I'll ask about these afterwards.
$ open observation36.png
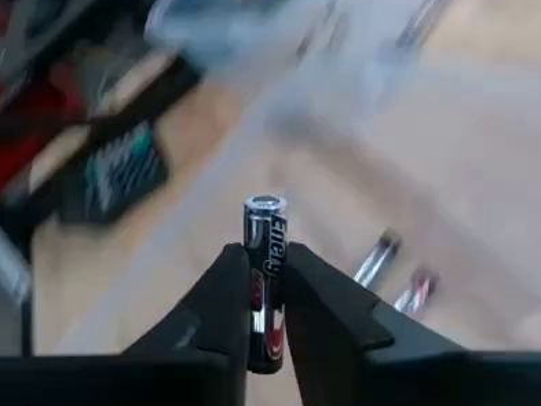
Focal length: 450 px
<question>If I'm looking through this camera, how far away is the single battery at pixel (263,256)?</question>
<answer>Approximately 100 millimeters</answer>
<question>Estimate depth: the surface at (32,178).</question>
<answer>Approximately 696 millimeters</answer>
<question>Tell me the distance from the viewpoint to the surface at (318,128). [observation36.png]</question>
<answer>Approximately 427 millimeters</answer>
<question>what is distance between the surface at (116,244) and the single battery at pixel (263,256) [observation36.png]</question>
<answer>Approximately 434 millimeters</answer>
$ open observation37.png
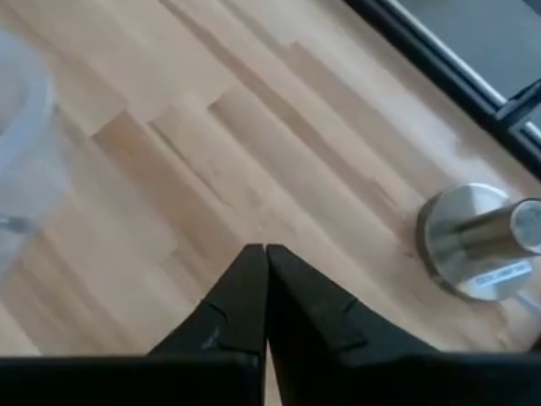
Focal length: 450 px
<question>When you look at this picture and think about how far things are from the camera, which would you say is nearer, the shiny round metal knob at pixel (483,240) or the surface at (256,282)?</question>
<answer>The surface at (256,282)</answer>
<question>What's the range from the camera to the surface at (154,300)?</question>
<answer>Approximately 340 millimeters</answer>
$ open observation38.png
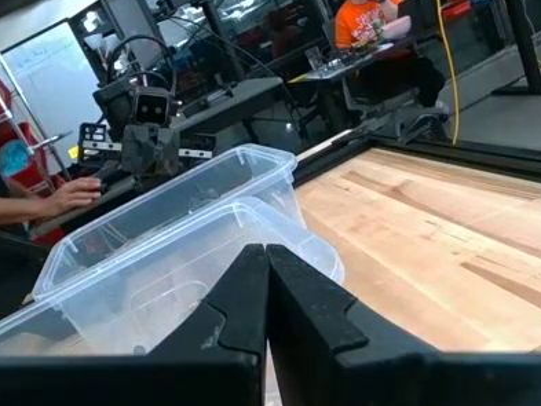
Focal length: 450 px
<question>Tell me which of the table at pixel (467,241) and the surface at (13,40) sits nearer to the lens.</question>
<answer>The table at pixel (467,241)</answer>
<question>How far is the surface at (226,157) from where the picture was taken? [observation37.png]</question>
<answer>Approximately 381 millimeters</answer>
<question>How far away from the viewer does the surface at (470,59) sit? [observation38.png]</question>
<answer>Approximately 3877 millimeters</answer>
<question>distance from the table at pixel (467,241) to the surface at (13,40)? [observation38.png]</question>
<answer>Approximately 3302 millimeters</answer>
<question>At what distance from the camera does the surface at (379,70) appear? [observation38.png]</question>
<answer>Approximately 3104 millimeters</answer>
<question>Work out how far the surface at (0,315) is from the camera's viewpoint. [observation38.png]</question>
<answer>Approximately 724 millimeters</answer>
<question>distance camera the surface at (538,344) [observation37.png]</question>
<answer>Approximately 391 millimeters</answer>
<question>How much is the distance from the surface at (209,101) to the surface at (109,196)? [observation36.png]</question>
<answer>Approximately 170 millimeters</answer>
